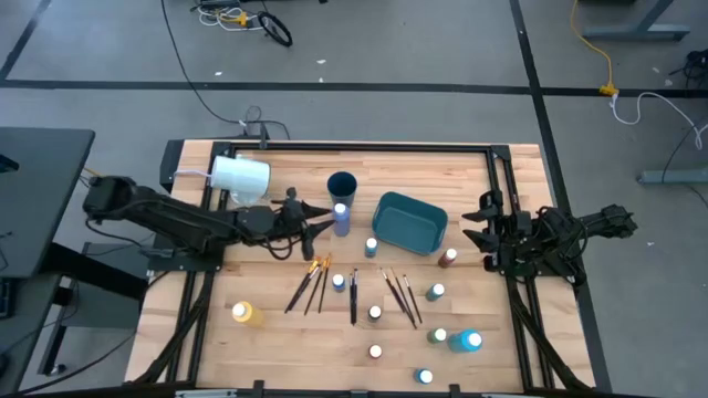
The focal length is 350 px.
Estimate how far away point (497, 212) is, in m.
0.806
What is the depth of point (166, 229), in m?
0.829
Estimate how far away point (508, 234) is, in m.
0.781
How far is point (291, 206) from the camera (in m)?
0.777
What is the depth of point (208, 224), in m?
0.765
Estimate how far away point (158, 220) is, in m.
0.809
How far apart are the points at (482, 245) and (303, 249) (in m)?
0.407
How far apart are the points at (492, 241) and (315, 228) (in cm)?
39.9
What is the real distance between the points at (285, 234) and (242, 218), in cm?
12.5
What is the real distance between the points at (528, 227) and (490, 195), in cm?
12.8
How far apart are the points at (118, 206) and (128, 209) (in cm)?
4.3
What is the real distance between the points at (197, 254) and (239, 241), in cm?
21.7
